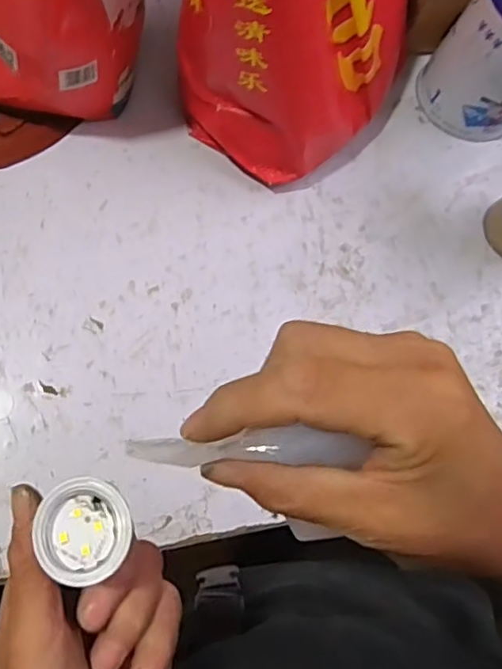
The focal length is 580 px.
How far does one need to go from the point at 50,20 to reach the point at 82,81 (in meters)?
0.090

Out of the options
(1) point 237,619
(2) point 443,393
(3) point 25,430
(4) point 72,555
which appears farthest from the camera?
(3) point 25,430

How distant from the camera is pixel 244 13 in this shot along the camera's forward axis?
1.451 feet

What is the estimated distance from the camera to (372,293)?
2.066ft

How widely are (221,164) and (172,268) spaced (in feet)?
0.456

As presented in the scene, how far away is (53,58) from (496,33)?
0.432m

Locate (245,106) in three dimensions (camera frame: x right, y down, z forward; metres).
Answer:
(-0.007, -0.226, 0.542)

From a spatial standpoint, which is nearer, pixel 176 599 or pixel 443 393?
pixel 443 393

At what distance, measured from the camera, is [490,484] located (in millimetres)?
200

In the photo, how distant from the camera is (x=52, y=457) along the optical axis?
1.723 ft

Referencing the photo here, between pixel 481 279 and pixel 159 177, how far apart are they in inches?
14.30

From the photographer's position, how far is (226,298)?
595 millimetres

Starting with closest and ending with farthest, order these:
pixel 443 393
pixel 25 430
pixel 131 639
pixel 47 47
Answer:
pixel 443 393, pixel 131 639, pixel 47 47, pixel 25 430

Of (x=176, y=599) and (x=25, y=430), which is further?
(x=25, y=430)

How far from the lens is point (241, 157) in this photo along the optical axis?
60.3cm

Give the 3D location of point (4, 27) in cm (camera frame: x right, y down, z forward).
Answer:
(-22.4, -28.0, 46.2)

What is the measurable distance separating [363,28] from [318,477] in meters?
0.483

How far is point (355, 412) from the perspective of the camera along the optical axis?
0.186 m

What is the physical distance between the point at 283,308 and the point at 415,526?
1.352 feet

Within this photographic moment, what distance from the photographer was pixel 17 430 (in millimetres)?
522

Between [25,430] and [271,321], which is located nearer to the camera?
[25,430]

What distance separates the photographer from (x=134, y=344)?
0.564 meters

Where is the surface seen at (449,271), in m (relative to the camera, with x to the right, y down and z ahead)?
(0.206, -0.074, 0.647)
